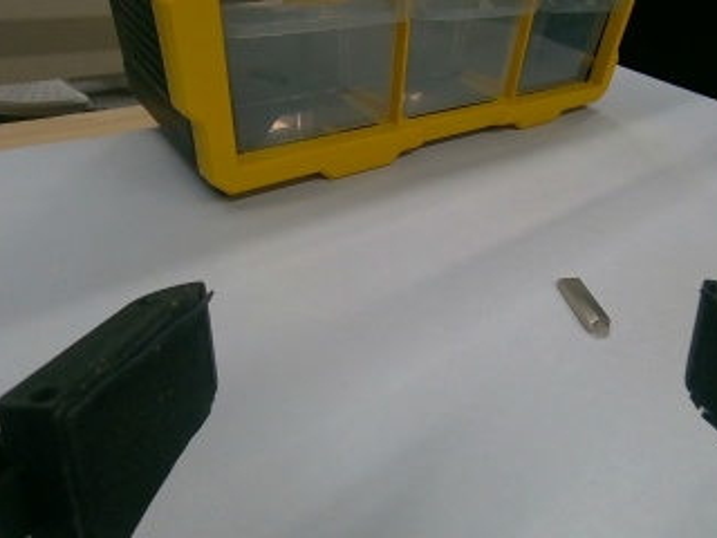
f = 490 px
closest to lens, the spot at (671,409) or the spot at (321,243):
the spot at (671,409)
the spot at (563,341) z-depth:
21.8 cm
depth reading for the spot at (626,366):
20.7 cm
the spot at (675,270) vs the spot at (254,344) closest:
the spot at (254,344)
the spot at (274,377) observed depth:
19.6 cm
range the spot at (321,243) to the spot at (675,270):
20.3 cm
